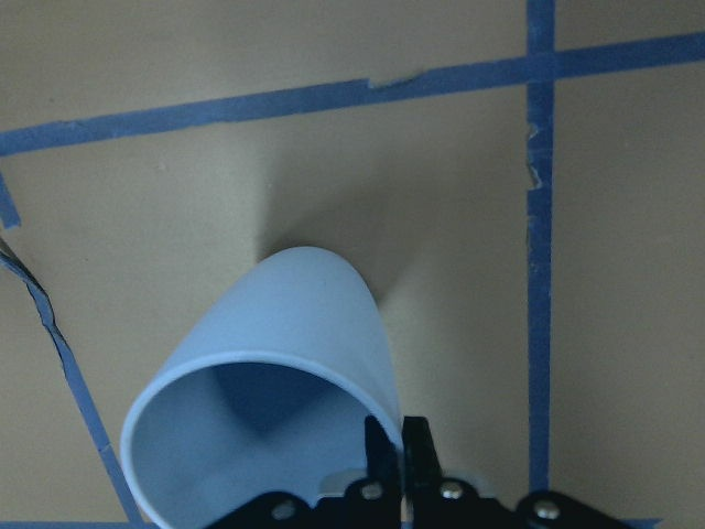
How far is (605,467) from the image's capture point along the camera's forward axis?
26.1 centimetres

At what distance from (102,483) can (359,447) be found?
21.3 cm

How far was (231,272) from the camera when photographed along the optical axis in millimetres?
237

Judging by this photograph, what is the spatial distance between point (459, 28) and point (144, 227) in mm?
158

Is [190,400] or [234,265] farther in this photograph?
[234,265]

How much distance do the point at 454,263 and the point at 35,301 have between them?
0.207m

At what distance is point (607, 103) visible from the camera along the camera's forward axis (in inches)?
7.50

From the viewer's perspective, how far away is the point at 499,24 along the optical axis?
18.4 cm

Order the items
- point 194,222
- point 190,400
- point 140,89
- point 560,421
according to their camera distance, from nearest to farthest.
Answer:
point 190,400 < point 140,89 < point 194,222 < point 560,421

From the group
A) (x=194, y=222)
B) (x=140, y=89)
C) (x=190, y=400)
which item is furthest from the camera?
(x=194, y=222)

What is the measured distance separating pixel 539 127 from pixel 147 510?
0.186 m

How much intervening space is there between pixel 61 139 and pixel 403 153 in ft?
0.482

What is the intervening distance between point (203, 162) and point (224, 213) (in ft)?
0.076

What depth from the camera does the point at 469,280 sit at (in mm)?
226

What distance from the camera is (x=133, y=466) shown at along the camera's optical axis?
142mm

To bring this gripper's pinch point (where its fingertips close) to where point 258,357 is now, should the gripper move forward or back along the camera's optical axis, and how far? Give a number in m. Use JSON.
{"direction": "back", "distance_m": 0.040}

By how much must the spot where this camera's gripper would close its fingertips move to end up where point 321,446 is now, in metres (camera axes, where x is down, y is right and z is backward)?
(0.007, -0.025, -0.023)

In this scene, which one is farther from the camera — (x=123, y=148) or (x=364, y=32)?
(x=123, y=148)

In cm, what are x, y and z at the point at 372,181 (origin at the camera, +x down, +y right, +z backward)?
(-3.5, 0.7, -21.2)

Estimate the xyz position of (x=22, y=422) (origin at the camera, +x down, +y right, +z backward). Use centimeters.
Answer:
(9.0, -19.1, -29.3)

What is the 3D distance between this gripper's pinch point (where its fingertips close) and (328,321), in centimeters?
4.8

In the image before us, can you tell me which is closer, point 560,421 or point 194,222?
point 194,222

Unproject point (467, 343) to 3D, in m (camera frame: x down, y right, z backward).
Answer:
(0.036, 0.052, -0.239)

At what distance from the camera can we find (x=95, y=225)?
23.5 centimetres

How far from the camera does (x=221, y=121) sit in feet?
0.685

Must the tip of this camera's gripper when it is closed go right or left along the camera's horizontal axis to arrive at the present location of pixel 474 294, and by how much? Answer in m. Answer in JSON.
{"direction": "right", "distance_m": 0.041}

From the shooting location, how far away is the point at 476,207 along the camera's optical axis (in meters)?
0.212
